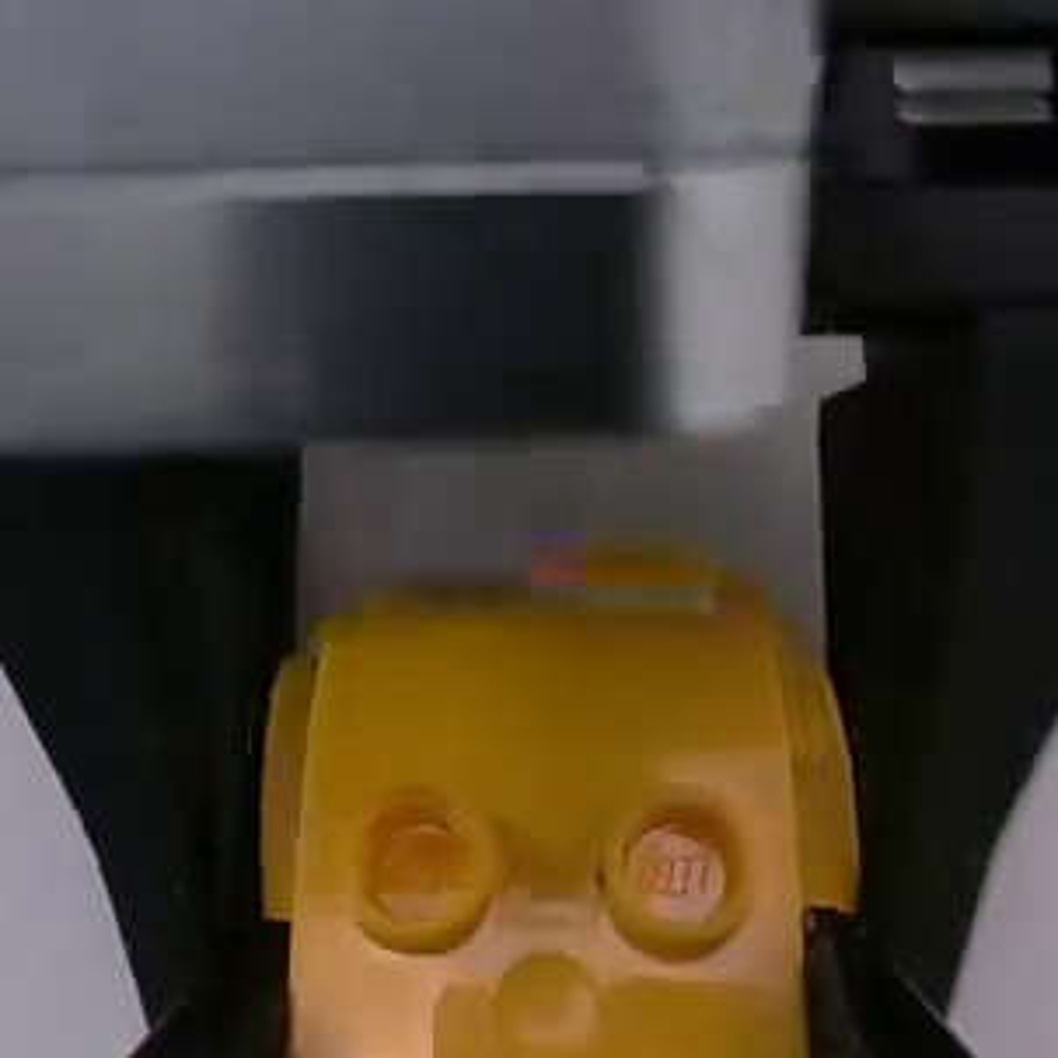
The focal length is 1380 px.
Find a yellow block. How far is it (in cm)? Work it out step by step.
Location: (556, 797)
Edge pixels: (295, 934), (797, 934)
Size in pixels = 797 − 295 = 502 px
Actual size ≈ 3.1 cm
Distance from the camera = focal length × actual size / size in pixels = 1380 × 3.1 / 502 = 8.5 cm
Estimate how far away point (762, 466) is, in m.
0.18
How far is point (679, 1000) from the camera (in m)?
0.08
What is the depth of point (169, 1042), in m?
0.07
